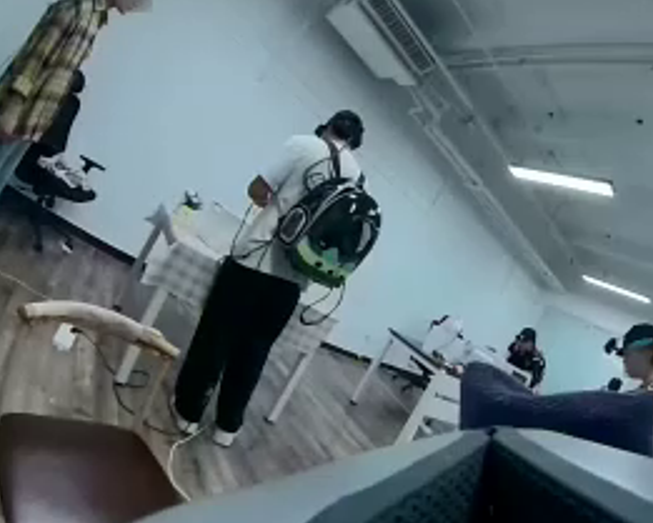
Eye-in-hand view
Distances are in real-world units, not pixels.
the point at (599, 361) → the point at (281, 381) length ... 4.56 metres
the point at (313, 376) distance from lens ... 3.53 metres
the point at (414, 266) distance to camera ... 4.89 metres
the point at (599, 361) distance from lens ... 4.48 metres
